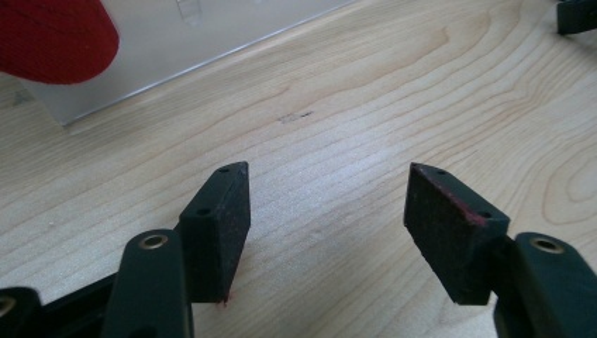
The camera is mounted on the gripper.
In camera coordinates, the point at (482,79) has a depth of 9 inches.
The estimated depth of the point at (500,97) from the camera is 9 inches.
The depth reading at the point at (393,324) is 6 inches.
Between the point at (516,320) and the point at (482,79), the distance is 9 inches.
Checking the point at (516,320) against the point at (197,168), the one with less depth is the point at (516,320).
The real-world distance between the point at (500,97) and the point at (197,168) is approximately 9 inches.
